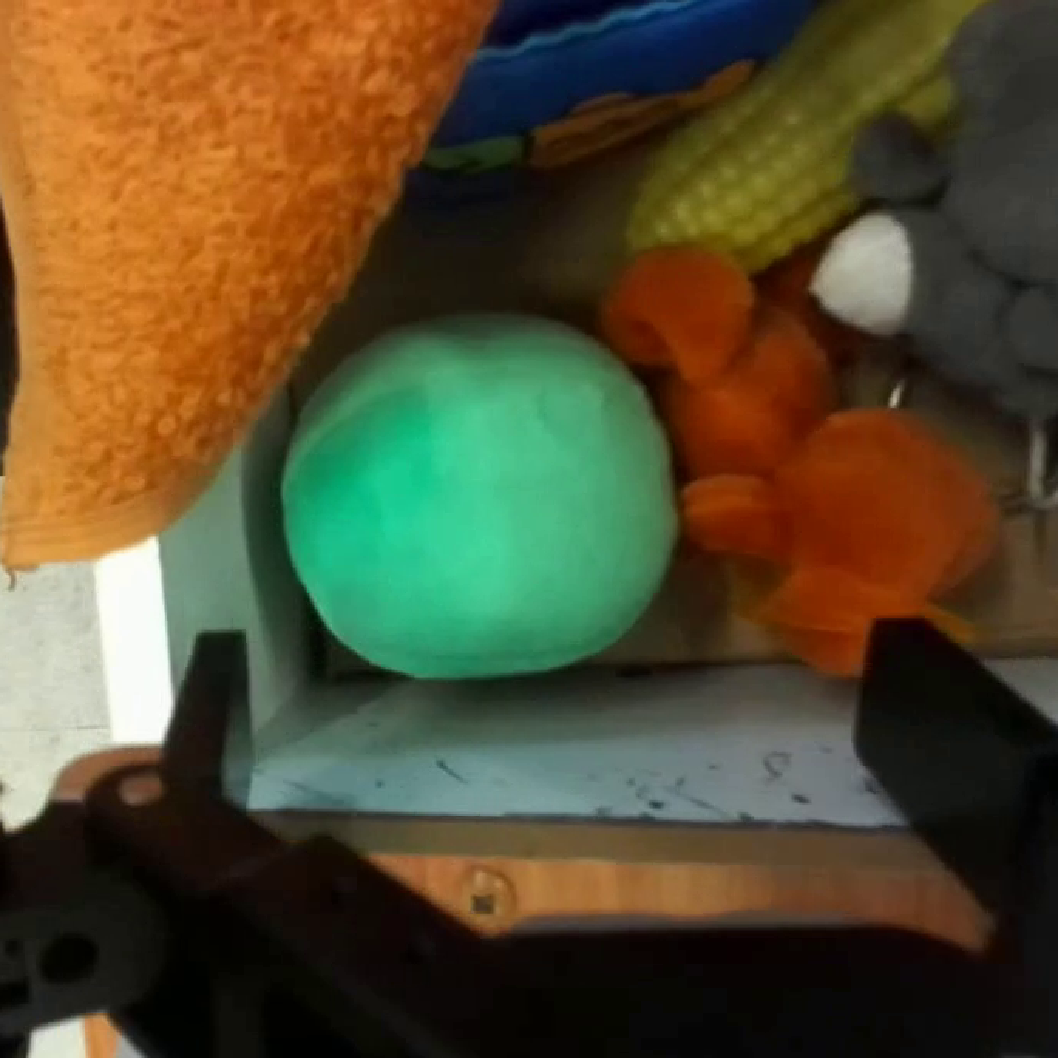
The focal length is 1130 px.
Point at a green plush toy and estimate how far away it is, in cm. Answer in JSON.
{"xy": [481, 495], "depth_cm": 17.6}
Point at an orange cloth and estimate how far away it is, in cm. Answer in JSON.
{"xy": [198, 261], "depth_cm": 13.2}
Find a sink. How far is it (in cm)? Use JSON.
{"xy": [535, 756], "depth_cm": 18.2}
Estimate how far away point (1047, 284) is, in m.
0.175
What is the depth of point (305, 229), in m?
0.132
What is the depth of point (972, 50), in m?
0.175
